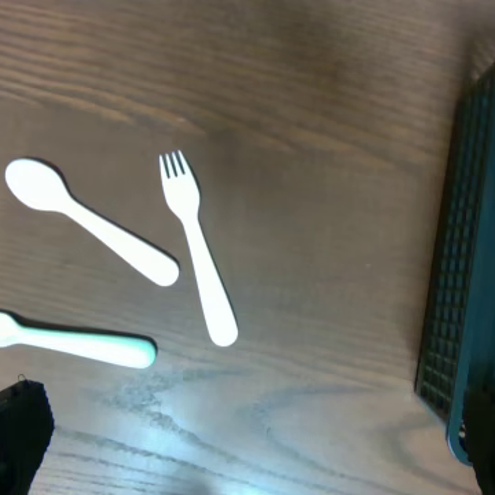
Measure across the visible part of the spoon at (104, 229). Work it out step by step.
True size: about 16.0 cm
Endpoints: (9, 166), (177, 278)
Apparent size = sqrt((177 - 9)^2 + (278 - 166)^2) = 202 px
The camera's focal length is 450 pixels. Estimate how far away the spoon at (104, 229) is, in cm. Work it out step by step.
Distance from the camera = focal length * true size / apparent size = 450 * 16.0 / 202 = 35.6 cm
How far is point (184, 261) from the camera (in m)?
0.359
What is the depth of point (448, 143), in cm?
38.1
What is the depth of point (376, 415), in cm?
36.2
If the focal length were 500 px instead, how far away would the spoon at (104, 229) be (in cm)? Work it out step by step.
Distance from the camera = focal length * true size / apparent size = 500 * 16.0 / 202 = 39.6 cm
